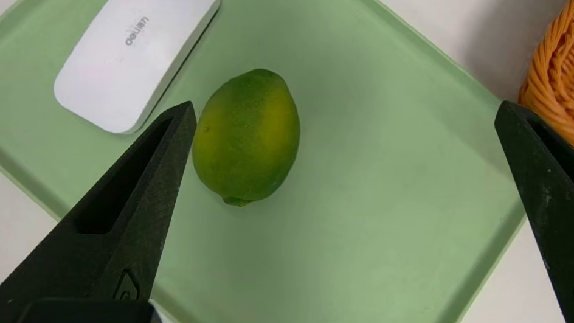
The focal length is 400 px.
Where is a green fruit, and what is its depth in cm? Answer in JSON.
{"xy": [246, 139], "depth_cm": 22.2}
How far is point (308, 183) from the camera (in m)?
0.28
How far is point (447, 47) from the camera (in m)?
0.32
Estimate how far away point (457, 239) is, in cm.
28.6
